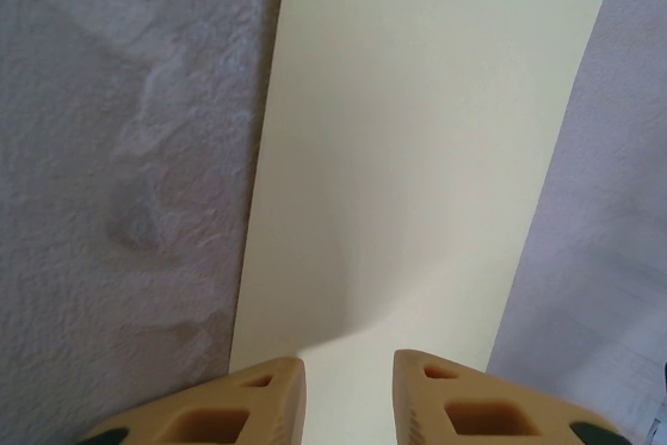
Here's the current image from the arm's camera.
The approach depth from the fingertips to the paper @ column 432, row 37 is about 2.1 cm.
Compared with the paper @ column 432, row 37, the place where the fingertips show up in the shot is lower.
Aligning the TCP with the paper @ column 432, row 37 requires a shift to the right.
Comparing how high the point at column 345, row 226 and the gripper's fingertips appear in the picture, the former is higher.
